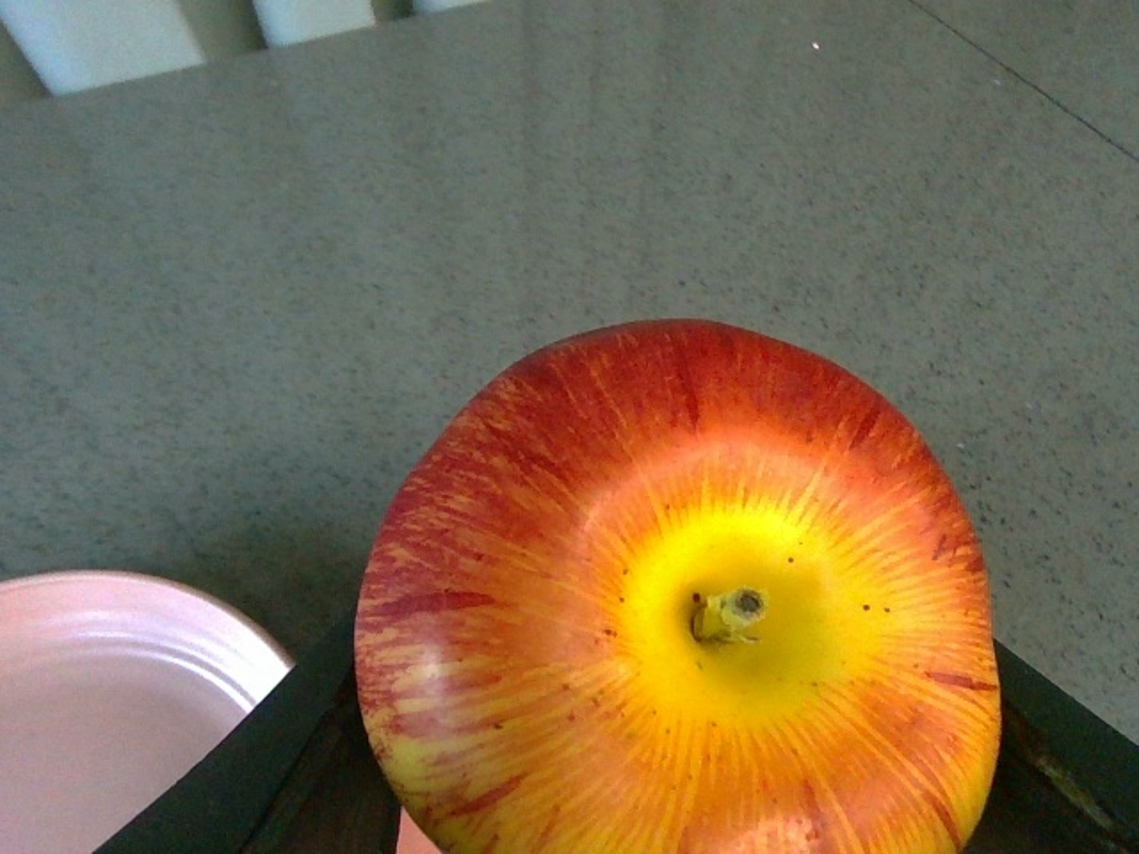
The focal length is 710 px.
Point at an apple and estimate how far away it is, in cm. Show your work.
Position in the image: (673, 612)
Endpoints: (362, 587), (986, 587)
Size in pixels = 986 - 362 = 624 px
Actual size ≈ 6.3 cm
Distance from the camera = focal length × actual size / size in pixels = 710 × 6.3 / 624 = 7.2 cm
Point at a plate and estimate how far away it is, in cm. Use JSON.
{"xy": [129, 671], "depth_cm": 23.1}
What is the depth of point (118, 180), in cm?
38.1
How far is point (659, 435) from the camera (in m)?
0.070
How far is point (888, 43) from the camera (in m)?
0.481
